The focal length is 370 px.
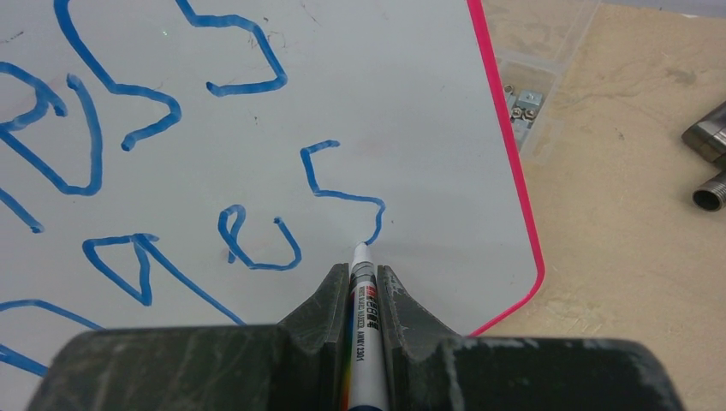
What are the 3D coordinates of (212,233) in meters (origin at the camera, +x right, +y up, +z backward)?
(-0.066, -0.009, -0.155)

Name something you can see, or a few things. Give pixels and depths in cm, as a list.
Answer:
- marker (360, 277): 12.3 cm

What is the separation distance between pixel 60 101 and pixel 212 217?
6.1 cm

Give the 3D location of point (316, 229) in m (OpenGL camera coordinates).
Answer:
(-0.024, -0.008, -0.169)

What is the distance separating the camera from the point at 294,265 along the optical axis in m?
0.177

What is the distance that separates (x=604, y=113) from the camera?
317 mm

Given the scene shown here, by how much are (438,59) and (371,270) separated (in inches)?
3.39

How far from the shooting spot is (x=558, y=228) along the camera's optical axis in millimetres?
293

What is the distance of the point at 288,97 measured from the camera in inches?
5.39

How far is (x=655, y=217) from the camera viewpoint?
28.1 centimetres

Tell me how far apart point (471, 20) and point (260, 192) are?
0.107 meters

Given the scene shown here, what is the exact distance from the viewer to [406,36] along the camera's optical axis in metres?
0.138

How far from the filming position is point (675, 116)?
30.4 centimetres

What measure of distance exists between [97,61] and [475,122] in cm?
14.2

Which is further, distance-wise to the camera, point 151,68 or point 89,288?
point 89,288

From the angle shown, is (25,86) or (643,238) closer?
(25,86)

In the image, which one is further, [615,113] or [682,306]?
[615,113]

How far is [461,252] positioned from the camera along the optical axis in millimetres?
204
